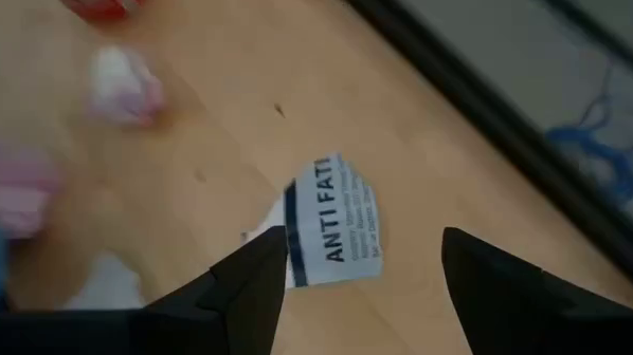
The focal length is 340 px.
How far is the printed paper scrap at (336, 235) located from pixel (72, 144)?
~213 mm

Tell me the distance between the camera and pixel (305, 238).
~230 mm

What's the distance from my viewpoint to pixel (368, 81)?
~261 mm

